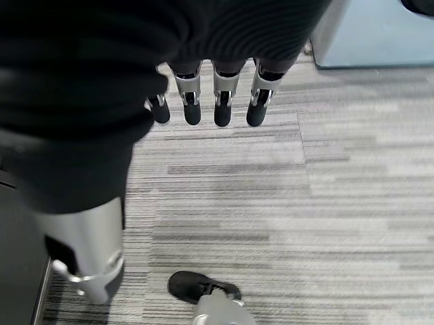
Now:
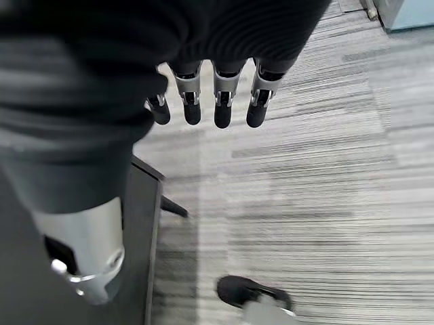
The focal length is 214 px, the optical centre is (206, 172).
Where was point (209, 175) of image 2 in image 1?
[141, 190]
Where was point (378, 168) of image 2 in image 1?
[295, 195]
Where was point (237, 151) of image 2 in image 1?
[174, 167]
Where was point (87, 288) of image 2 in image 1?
on the gripper
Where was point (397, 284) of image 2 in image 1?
[301, 307]
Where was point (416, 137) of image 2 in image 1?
[328, 169]
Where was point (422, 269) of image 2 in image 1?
[322, 293]
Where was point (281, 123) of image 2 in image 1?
[218, 142]
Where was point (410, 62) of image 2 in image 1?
[333, 100]
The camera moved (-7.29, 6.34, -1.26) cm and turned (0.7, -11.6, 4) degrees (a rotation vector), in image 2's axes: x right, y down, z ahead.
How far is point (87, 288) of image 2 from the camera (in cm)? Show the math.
Match in image 1: it moves with the camera, so can't triangulate
Depth ≈ 7.9 cm
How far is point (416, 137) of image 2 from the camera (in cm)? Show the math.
Match in image 1: (328, 169)
Lens distortion: small
Without the rotation = (328, 169) rotated by (-0.7, 11.6, -4) degrees = (393, 160)
Disparity in x = 393 - 416 = -23 px
Pixels from centre = 393 - 206 = 187 px
Depth = (focal length × move right - pixels from centre × move ahead) / disparity = (214 × (-7.29) - 187 × (-1.26)) / (-23) = (-1560.06 - (-235.62)) / (-23) = -1324.44 / (-23) = 57.6 cm
